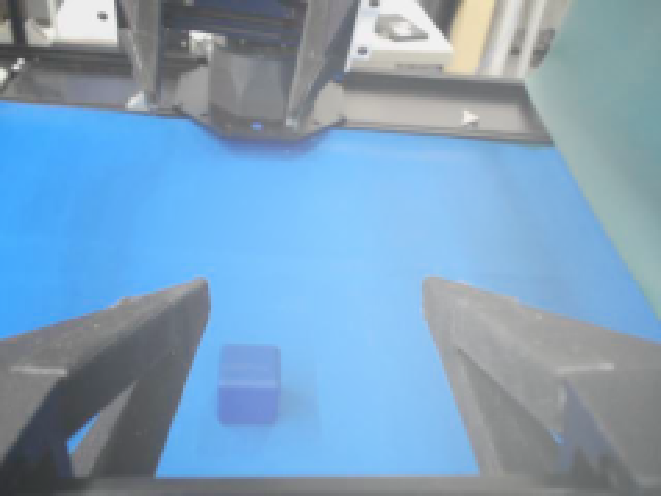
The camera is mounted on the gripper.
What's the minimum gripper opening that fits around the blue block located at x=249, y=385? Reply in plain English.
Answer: Approximately 3.7 centimetres.
